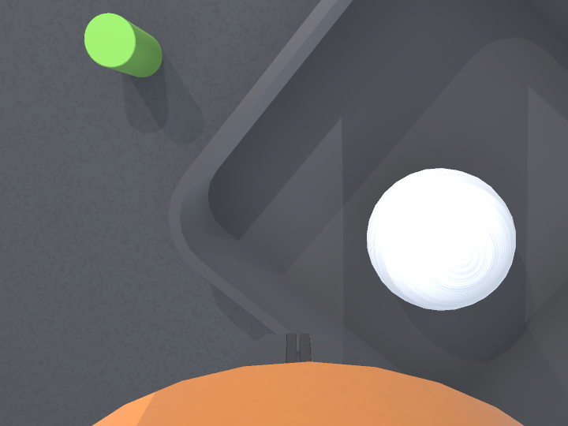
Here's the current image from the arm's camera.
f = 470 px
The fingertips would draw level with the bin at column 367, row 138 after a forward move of 161 mm.
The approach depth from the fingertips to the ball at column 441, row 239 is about 93 mm.
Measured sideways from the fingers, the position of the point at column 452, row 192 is 67 mm right.
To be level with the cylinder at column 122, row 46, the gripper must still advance 125 mm.
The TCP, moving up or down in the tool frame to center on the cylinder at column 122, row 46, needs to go 72 mm up.
